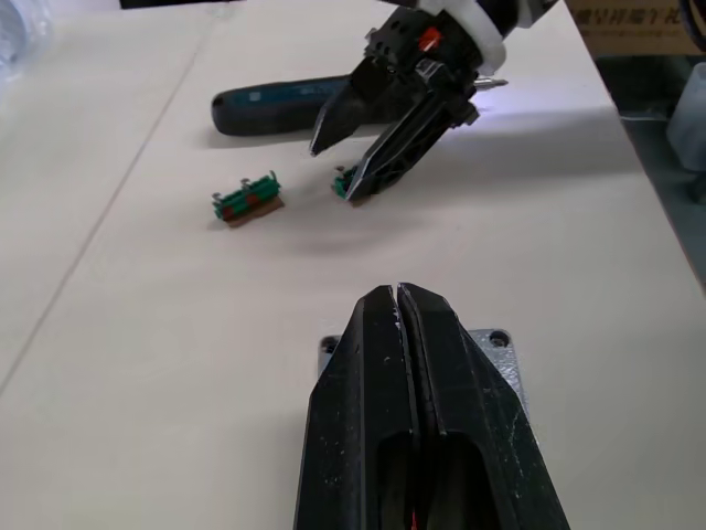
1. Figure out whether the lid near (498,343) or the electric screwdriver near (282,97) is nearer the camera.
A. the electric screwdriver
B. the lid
B
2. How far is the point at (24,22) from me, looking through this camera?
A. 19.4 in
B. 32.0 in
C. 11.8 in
A
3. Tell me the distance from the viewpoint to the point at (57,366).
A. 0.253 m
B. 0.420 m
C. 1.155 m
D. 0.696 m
A
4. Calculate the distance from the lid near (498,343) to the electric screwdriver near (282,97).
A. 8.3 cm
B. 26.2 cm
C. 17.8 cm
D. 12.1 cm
B
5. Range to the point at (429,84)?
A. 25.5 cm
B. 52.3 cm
A
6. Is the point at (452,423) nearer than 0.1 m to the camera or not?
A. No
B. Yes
B
